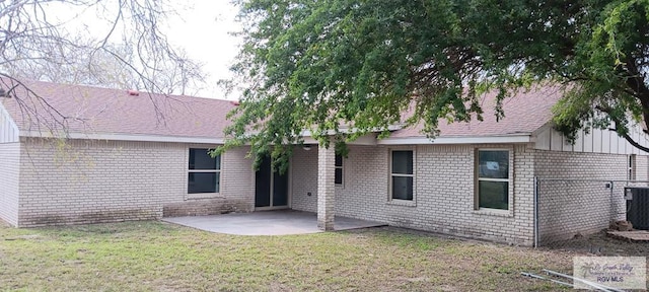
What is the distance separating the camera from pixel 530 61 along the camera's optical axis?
739 centimetres

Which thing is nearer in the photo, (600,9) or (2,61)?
(2,61)

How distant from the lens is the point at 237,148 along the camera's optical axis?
52.2ft

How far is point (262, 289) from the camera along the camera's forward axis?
6.71 m

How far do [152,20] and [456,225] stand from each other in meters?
8.94

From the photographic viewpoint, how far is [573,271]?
8.26 m

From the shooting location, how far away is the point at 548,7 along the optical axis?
6.75 meters

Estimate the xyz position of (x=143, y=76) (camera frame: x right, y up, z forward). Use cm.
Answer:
(-194, 75, 537)

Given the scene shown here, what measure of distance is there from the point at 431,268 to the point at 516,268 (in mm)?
1475

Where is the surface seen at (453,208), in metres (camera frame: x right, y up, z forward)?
(3.09, -1.49, 11.96)

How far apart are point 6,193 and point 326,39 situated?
10612 millimetres

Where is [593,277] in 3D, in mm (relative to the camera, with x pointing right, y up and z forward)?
(4191, -2044, 7785)

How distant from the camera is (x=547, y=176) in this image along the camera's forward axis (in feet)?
36.4

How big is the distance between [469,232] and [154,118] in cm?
937

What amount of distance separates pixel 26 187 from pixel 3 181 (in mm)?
2077

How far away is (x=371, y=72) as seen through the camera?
6.16 metres

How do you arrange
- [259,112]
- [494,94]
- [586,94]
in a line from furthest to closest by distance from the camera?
[494,94] → [586,94] → [259,112]

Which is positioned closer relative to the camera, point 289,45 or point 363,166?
point 289,45

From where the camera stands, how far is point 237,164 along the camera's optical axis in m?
15.9

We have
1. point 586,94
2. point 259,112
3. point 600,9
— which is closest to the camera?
point 600,9

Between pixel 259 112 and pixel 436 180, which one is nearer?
pixel 259 112

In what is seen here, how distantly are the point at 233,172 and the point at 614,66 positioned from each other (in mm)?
11677

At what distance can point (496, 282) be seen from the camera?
292 inches
